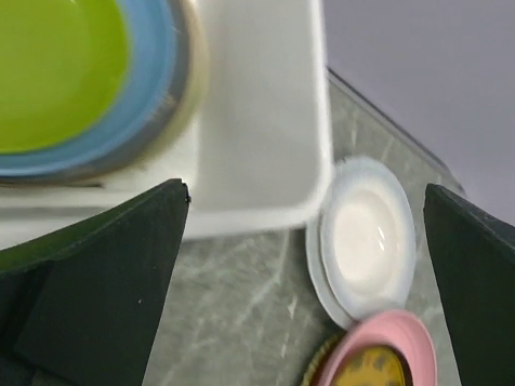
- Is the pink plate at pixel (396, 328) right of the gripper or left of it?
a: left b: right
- b
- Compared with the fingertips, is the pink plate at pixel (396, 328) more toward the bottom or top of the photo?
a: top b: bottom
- b
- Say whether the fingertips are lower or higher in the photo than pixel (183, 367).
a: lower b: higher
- b
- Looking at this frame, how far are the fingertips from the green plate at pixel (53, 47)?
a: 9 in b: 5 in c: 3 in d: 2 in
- a
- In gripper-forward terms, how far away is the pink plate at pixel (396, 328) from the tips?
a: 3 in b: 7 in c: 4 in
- a
